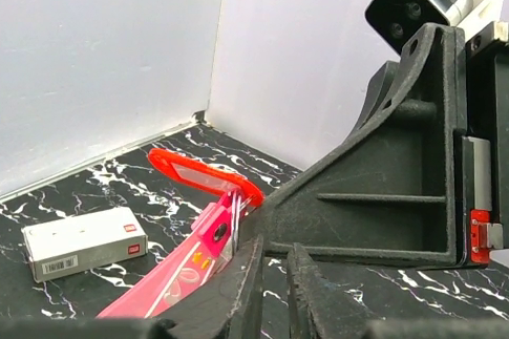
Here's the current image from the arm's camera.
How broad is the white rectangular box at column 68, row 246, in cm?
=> 6.1 centimetres.
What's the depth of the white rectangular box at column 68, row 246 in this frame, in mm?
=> 413 millimetres.
